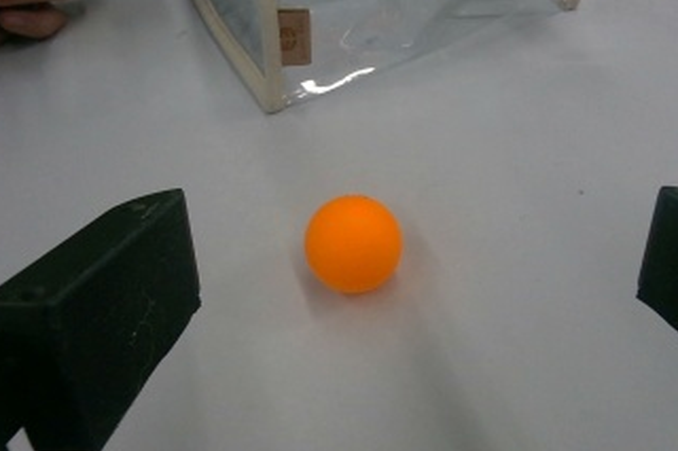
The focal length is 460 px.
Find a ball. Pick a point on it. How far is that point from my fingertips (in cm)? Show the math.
Where the fingertips would meet: pixel (420, 249), depth ≈ 11.2 cm
Ball: pixel (354, 246), depth ≈ 17.6 cm
Ahead = object depth - fingertip depth = 17.6 - 11.2 = 6.4 cm
Right of the fingertips ≈ -2.0 cm
Down from the fingertips ≈ 0.4 cm
Distance = sqrt(ahead^2 + right^2 + down^2) = sqrt(6.4^2 + (-2.0)^2 + 0.4^2) = 6.7 cm
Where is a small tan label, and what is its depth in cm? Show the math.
Position in the image: (293, 39)
Opposite edges: (294, 9), (294, 64)
Size in pixels = 64 - 9 = 55 px
True size ≈ 2.9 cm
Depth = focal length * true size / size in pixels = 460 * 2.9 / 55 = 24.3 cm
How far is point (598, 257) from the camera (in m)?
0.205
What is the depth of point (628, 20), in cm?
32.7
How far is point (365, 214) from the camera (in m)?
0.180
